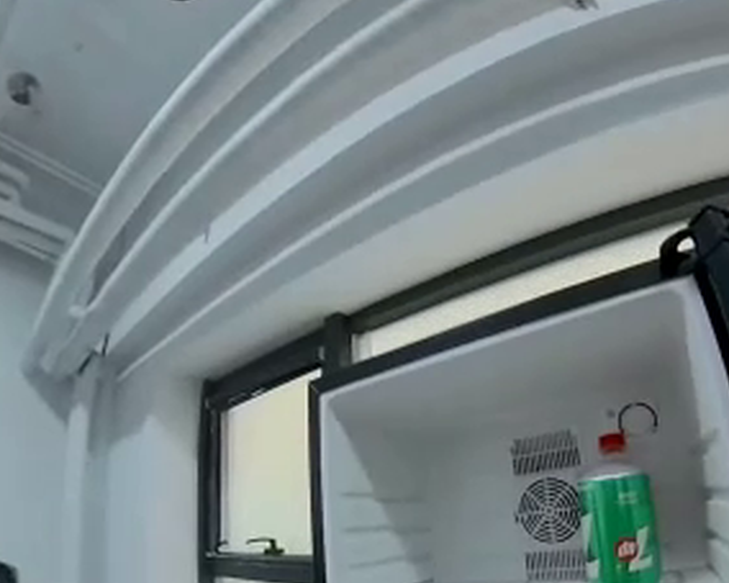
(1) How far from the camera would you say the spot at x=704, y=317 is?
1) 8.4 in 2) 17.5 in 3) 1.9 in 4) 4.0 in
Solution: 1
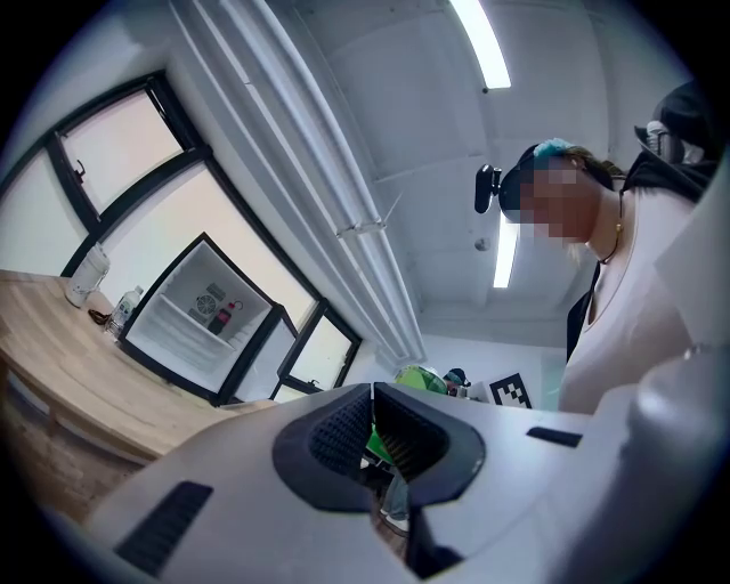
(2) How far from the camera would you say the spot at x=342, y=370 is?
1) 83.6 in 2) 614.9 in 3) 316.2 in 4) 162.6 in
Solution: 1
